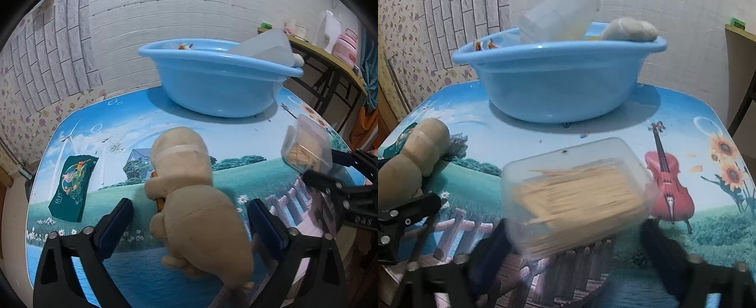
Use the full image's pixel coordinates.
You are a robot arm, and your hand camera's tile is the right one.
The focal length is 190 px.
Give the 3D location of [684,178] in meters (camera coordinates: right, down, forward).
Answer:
(0.105, 0.020, 0.142)

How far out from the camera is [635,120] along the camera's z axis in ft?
0.676

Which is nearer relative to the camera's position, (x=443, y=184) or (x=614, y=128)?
(x=443, y=184)

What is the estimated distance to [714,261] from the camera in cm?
8.5

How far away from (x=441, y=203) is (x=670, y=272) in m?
0.174

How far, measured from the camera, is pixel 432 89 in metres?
0.985

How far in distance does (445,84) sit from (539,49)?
1196 mm

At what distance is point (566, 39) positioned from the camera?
0.397ft

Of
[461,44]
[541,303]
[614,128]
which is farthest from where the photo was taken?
[461,44]

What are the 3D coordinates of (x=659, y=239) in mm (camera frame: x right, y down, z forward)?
(48, 43, 80)

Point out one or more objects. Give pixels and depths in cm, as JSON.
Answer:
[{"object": "blue basin", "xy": [559, 76], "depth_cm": 14.1}]

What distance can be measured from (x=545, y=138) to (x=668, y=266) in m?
0.155

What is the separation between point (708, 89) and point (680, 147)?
746mm

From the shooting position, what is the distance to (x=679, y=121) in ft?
0.678

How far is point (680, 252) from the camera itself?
66mm

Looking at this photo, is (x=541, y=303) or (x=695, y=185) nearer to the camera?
(x=541, y=303)

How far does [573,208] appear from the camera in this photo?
0.105 metres

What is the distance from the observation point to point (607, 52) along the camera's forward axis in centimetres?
11.0
